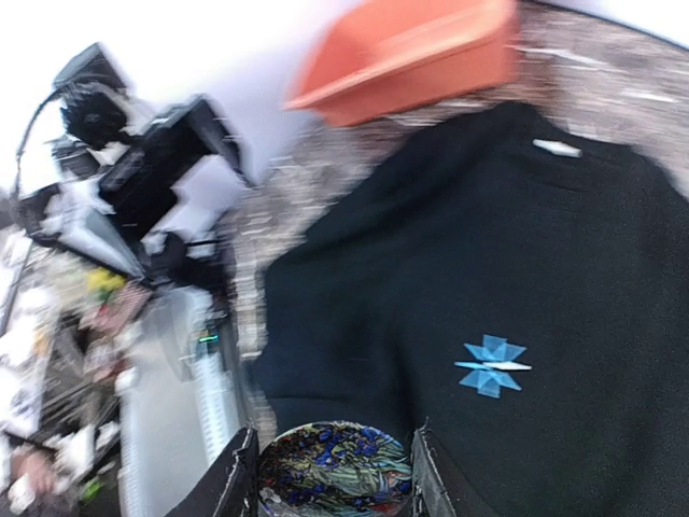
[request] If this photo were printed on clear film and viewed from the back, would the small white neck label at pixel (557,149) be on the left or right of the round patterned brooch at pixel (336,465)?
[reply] Left.
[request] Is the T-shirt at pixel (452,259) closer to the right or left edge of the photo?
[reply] Right.
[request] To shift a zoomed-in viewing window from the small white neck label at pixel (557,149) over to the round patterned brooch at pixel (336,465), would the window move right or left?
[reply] Left.
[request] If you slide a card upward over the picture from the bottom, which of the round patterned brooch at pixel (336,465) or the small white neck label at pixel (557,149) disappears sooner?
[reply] The round patterned brooch.
